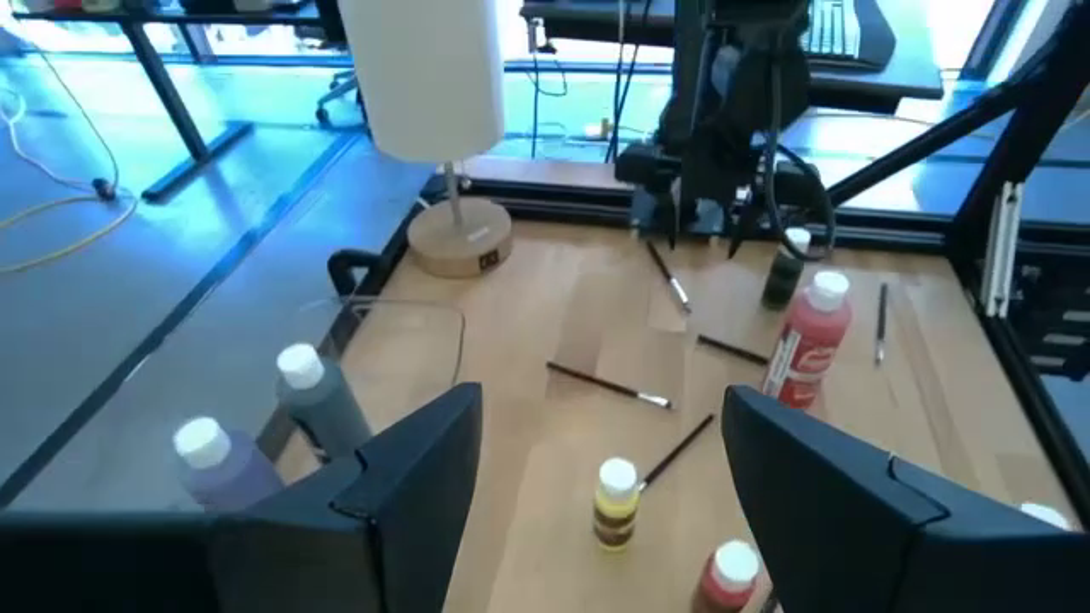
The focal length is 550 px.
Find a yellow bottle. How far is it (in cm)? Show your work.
Location: (619, 487)
Endpoints: (594, 501), (636, 508)
Apparent span = sqrt((636 - 594)^2 + (508 - 501)^2) = 43 px
Real span ≈ 3.1 cm
Depth = focal length * real span / apparent span = 550 * 3.1 / 43 = 39.7 cm
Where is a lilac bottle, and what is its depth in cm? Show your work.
Location: (229, 474)
Endpoints: (183, 481), (255, 445)
Apparent span = sqrt((255 - 183)^2 + (481 - 445)^2) = 80 px
Real span ≈ 5.1 cm
Depth = focal length * real span / apparent span = 550 * 5.1 / 80 = 35.1 cm
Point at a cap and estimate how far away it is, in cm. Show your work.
Location: (201, 441)
Endpoints: (184, 425), (220, 461)
Apparent span = sqrt((220 - 184)^2 + (461 - 425)^2) = 51 px
Real span ≈ 3.3 cm
Depth = focal length * real span / apparent span = 550 * 3.3 / 51 = 35.6 cm
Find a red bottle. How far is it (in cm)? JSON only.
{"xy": [820, 315], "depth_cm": 45.0}
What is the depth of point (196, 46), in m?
3.59
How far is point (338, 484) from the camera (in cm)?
6.5
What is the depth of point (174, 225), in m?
2.36
